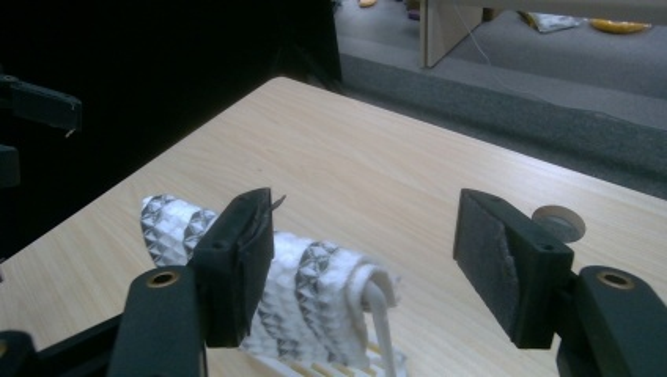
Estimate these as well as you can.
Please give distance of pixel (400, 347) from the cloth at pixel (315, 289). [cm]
A string stretched from pixel (400, 347) to the cloth at pixel (315, 289) would measure 19.6 cm.
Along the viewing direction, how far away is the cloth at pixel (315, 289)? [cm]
The cloth at pixel (315, 289) is at a depth of 15.1 cm.
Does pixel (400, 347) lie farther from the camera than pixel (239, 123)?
no
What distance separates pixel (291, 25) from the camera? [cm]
Relative to the camera, pixel (291, 25) sits at a depth of 147.8 cm.
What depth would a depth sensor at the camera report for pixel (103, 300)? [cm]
The camera is separated from pixel (103, 300) by 39.5 cm.
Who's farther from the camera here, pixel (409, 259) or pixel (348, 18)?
When pixel (409, 259) and pixel (348, 18) are compared by camera distance, the farther is pixel (348, 18).
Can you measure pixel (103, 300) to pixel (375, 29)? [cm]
The segment joining pixel (103, 300) and pixel (375, 29) has a length of 218.1 cm.
